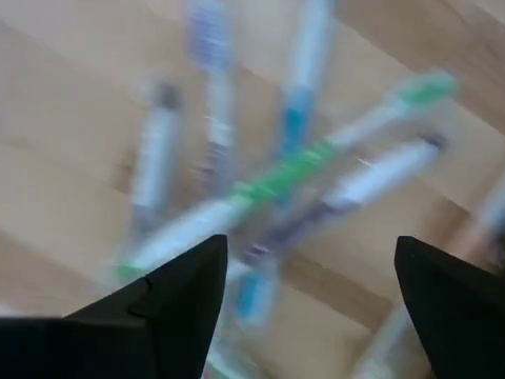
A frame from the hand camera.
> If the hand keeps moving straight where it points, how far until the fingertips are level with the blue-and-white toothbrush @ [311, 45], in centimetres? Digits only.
9
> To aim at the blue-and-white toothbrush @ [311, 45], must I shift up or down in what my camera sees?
up
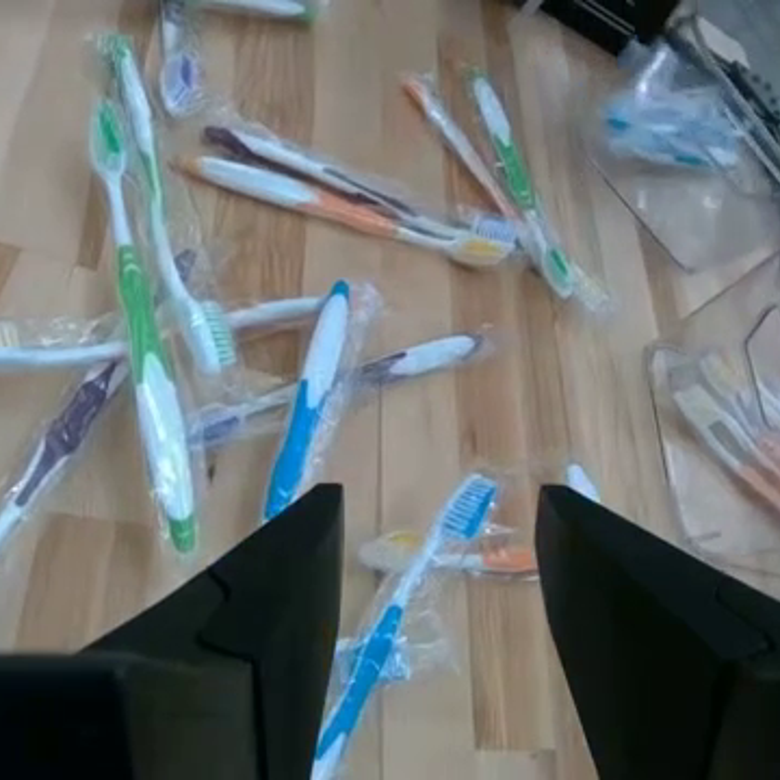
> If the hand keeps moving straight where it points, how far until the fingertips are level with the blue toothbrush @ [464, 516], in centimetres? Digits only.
16
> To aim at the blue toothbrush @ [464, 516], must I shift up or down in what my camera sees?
down
